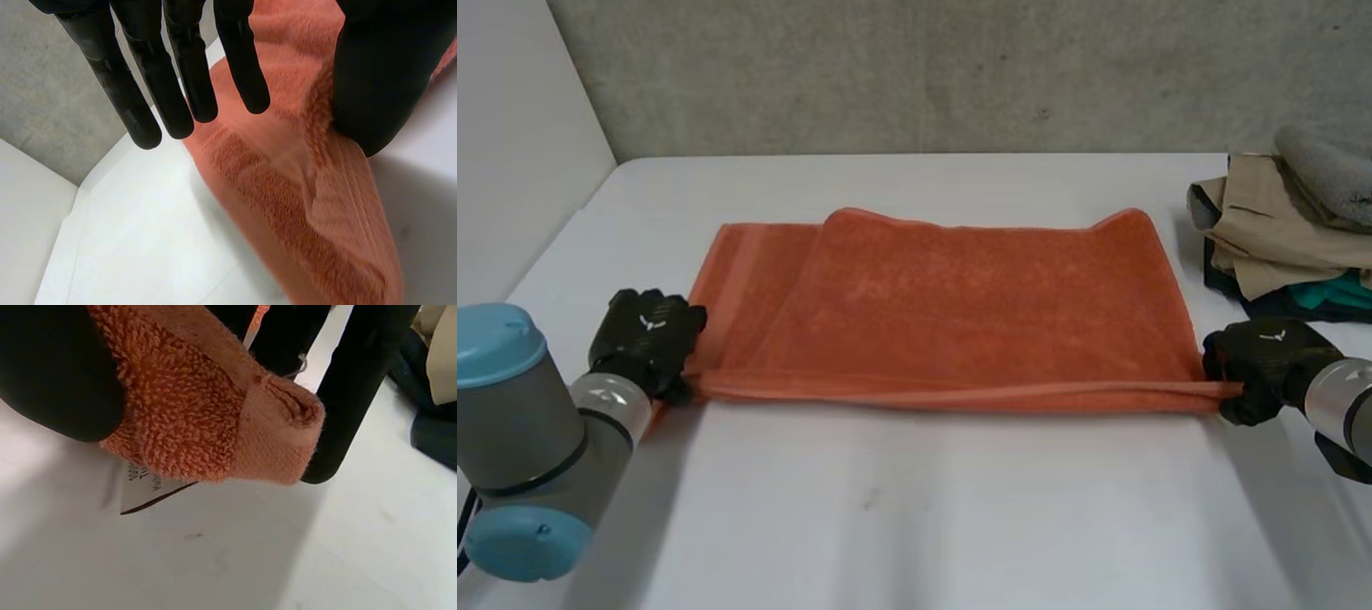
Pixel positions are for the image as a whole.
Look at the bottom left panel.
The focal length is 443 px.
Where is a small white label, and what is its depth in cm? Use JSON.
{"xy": [151, 488], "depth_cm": 15.6}
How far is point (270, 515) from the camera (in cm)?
16.8
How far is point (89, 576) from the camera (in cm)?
12.6
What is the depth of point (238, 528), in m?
0.16
